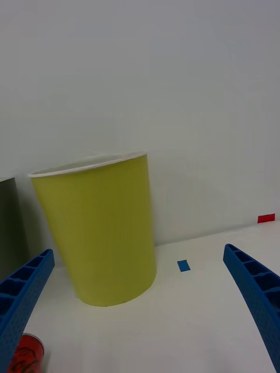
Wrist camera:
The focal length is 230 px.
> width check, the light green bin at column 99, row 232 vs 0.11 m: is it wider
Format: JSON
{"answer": true}
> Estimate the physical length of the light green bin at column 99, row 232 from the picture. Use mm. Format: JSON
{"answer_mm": 278}
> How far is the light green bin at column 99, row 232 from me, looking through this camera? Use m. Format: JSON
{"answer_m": 0.338}
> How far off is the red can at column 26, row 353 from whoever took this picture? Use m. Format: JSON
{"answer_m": 0.252}
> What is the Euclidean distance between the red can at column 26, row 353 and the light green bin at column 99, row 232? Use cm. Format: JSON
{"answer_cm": 16.0}
